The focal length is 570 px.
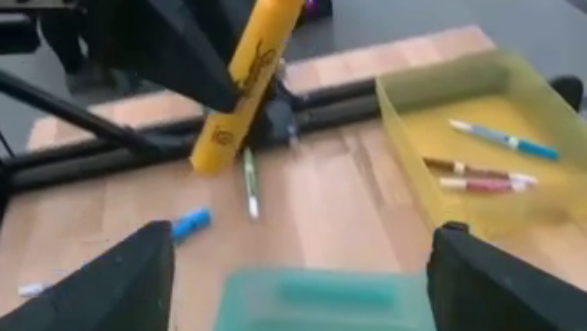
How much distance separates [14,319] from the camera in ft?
0.21

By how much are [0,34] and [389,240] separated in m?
0.46

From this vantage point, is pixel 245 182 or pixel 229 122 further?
pixel 245 182

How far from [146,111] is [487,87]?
0.50 meters

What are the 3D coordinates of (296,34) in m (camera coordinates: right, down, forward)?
(0.006, -0.651, 2.835)

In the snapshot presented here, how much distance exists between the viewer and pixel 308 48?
2707mm

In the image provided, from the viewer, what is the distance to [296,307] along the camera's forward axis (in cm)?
56.9

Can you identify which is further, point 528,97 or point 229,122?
point 528,97

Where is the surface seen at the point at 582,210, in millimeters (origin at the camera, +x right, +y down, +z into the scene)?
(299, 46, 617)

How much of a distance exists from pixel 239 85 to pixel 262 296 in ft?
1.18

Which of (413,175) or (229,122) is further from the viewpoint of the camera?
(413,175)

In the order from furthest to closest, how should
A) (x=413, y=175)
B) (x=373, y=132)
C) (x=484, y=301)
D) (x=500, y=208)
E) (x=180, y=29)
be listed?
1. (x=373, y=132)
2. (x=413, y=175)
3. (x=500, y=208)
4. (x=180, y=29)
5. (x=484, y=301)

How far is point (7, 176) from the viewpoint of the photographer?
2.467 feet

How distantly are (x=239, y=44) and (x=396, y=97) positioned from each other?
560 millimetres

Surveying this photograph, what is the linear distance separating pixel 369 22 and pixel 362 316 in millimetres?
2450

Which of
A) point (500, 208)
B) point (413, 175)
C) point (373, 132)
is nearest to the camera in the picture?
point (500, 208)

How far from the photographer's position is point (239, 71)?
247mm

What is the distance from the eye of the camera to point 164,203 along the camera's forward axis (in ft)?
2.34

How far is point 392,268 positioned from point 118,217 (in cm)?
34.1

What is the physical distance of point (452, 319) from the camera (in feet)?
0.32

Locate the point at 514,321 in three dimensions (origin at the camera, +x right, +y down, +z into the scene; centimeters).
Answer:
(2.9, 2.1, 7.9)

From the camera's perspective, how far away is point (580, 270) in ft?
1.89

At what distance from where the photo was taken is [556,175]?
2.204 feet
